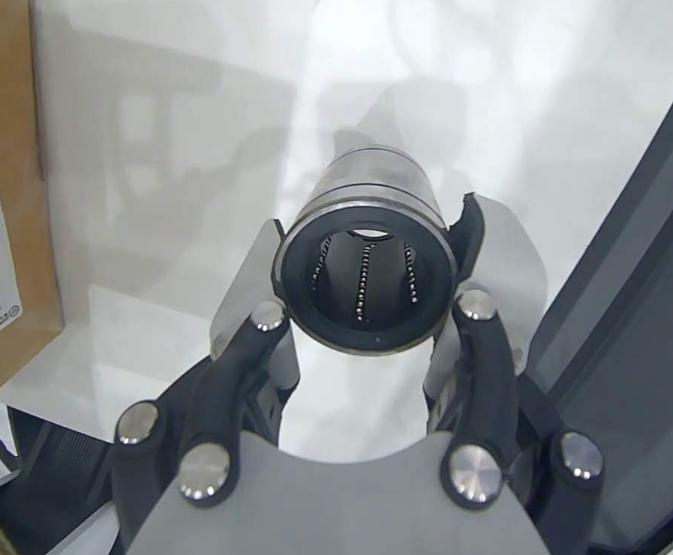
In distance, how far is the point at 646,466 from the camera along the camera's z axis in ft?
1.771

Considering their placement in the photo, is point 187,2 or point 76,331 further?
point 76,331

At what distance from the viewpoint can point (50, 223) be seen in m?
0.219

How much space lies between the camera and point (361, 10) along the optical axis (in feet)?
0.452

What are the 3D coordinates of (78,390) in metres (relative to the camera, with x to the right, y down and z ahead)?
(-0.207, 0.090, 0.301)

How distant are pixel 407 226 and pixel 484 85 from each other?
0.325ft

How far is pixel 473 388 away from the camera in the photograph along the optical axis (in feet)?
0.239

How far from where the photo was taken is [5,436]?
0.789 metres

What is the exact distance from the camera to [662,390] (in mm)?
467

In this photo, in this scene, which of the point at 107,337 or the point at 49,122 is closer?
the point at 49,122

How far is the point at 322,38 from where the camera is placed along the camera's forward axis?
0.146 m

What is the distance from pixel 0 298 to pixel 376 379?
22.3 cm

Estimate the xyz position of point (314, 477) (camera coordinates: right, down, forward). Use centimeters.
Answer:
(-0.4, 3.4, 6.5)

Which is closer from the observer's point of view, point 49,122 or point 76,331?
point 49,122

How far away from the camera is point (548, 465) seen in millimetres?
71

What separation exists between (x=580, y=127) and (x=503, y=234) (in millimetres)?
104

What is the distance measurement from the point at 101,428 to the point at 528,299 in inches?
14.41

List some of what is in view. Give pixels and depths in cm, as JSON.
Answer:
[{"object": "silver cylindrical steel bearing", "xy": [375, 189], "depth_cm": 10.0}]
